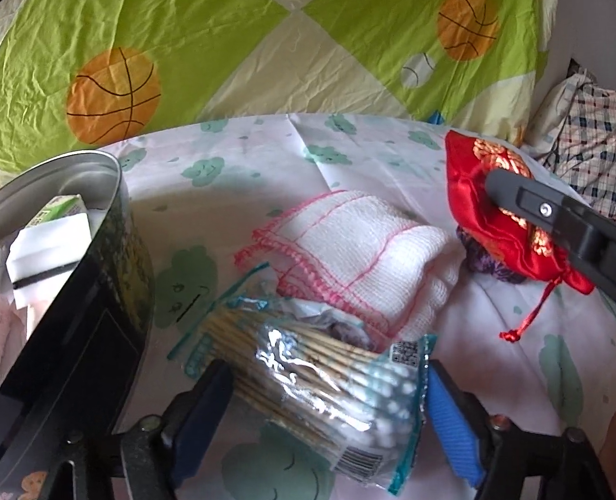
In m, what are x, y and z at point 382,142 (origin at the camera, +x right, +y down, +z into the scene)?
(0.092, -0.140, 0.347)

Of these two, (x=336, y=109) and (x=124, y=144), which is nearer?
(x=124, y=144)

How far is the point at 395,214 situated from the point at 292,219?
6.4 cm

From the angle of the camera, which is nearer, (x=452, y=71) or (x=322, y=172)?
(x=322, y=172)

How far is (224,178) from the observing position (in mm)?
256

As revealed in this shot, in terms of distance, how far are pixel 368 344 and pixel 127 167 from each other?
0.332m

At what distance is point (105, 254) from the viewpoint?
3.84 inches

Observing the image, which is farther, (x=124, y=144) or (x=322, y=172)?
(x=124, y=144)

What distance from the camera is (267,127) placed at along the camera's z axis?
36.0cm

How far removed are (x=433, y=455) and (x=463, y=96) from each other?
0.554 metres

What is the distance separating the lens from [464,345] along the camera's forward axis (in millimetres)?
135

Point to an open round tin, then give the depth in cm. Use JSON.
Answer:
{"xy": [96, 267], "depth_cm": 9.0}

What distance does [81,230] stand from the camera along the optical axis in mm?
127

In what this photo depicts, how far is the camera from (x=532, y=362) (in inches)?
4.92

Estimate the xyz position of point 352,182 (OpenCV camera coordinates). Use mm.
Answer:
(39, -61, 253)

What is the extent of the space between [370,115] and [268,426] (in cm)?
46.1

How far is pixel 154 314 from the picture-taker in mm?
144

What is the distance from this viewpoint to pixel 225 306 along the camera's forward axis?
124mm
